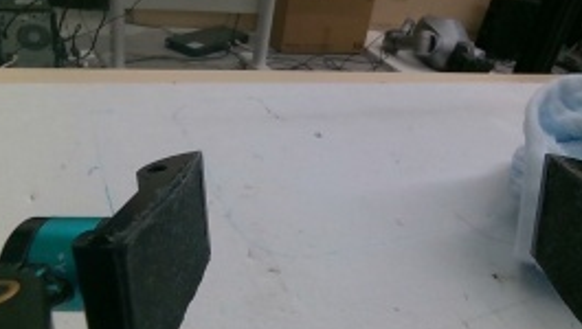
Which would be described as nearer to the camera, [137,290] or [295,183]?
[137,290]

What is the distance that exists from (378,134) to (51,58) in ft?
4.640

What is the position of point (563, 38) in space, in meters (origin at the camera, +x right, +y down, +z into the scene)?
(0.849, -0.394, 1.418)

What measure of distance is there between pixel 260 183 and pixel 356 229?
0.206 ft

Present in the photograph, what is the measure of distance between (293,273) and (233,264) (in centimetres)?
2.7

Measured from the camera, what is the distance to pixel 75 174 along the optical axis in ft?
0.845

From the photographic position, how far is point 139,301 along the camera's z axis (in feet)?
0.235

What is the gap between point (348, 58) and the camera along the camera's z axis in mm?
2583

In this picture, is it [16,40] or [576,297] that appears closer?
[576,297]

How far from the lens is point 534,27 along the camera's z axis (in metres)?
1.455

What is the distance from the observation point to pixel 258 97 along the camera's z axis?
14.98 inches

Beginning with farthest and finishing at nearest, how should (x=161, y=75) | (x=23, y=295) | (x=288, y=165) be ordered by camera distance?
1. (x=161, y=75)
2. (x=288, y=165)
3. (x=23, y=295)

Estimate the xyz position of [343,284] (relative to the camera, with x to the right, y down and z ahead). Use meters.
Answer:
(0.024, 0.055, 0.217)

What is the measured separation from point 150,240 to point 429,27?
270.9cm

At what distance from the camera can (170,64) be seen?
214.3 cm

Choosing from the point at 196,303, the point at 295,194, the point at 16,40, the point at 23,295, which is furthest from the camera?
the point at 16,40

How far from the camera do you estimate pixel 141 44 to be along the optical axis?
7.491 ft

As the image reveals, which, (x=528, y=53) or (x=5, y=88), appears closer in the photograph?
(x=5, y=88)

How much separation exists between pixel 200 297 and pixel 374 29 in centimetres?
293.1

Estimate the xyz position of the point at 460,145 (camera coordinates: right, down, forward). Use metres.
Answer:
(0.133, -0.015, 0.367)

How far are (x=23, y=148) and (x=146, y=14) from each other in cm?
240.2

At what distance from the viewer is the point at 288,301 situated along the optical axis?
20.4 cm

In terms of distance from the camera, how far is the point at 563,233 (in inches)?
3.48
